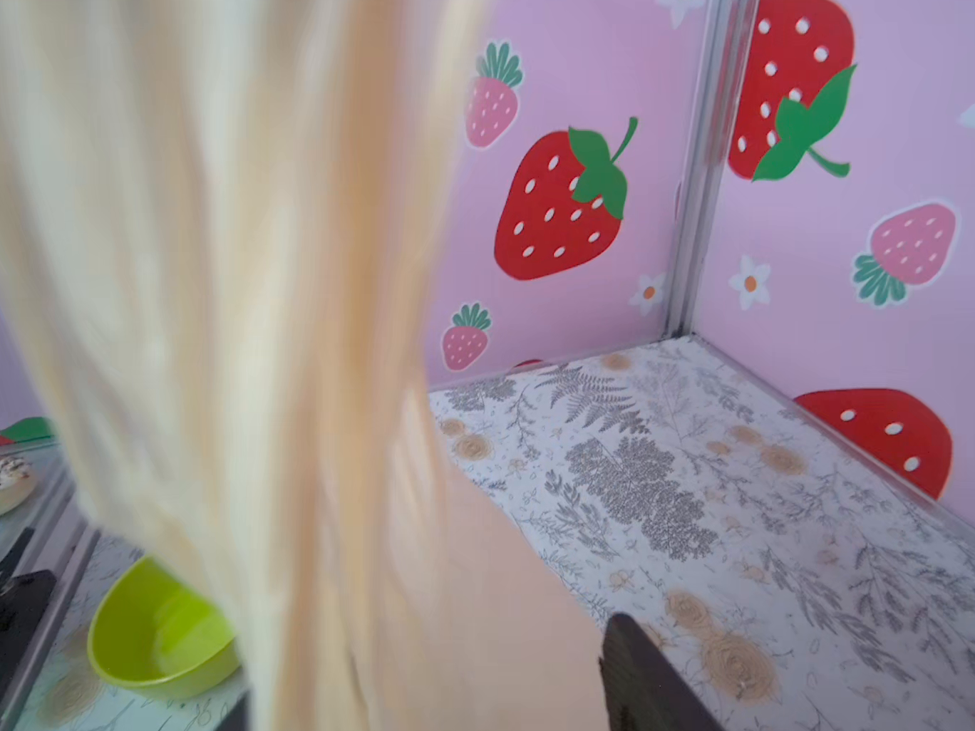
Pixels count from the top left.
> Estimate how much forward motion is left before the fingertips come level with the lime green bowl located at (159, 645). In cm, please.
16.6 cm.
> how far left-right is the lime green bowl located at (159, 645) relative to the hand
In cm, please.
Left 22.0 cm.
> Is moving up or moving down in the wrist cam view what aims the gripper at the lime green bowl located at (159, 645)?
Down.
